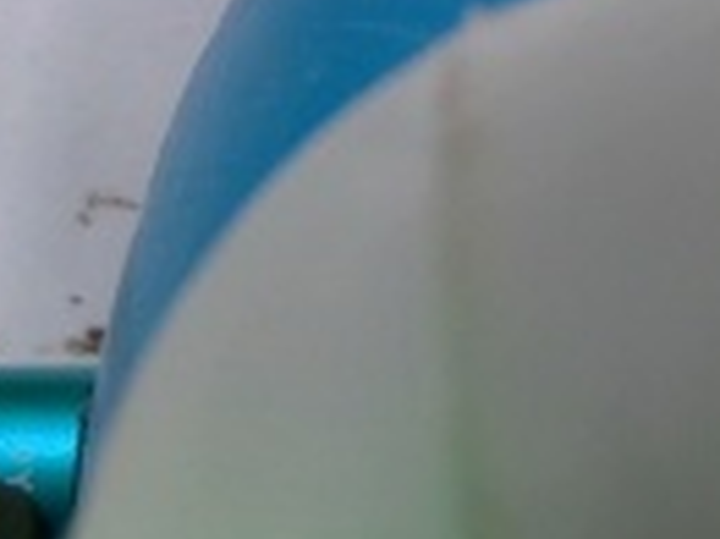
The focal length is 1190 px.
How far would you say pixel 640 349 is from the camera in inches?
2.97

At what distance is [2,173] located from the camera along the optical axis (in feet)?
0.966

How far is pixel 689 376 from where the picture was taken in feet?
0.245

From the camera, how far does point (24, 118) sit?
29.7 centimetres
